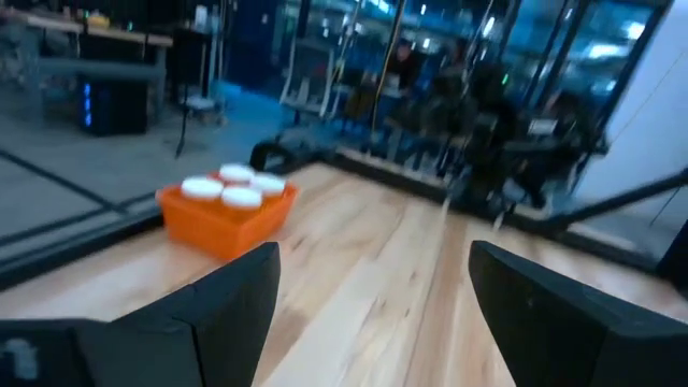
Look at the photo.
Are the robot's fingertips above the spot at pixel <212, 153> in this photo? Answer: No
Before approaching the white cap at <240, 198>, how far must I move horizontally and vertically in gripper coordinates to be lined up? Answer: Left: 0.131 metres, then down: 0.078 metres
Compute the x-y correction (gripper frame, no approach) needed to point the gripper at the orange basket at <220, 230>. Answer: Left: 0.147 metres, then down: 0.106 metres
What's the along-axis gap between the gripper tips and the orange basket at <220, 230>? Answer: 0.245 metres
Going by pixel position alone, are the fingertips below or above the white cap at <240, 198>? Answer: Below
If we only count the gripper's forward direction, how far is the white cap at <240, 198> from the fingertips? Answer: 0.270 metres
